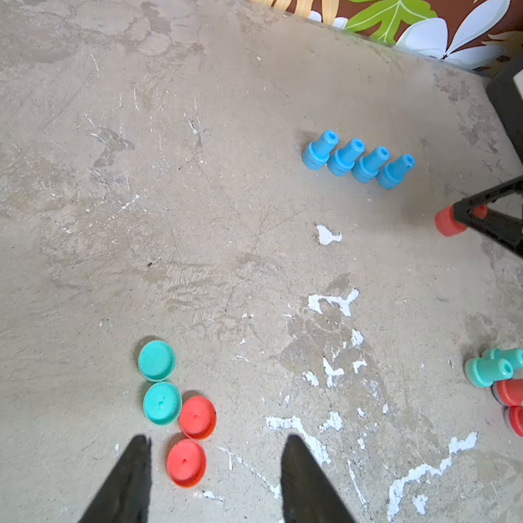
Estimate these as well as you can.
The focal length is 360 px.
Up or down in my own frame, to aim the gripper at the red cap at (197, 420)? down
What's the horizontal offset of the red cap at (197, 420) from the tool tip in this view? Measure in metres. left: 0.015 metres
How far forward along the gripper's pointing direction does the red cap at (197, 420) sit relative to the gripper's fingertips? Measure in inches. 4.5 inches
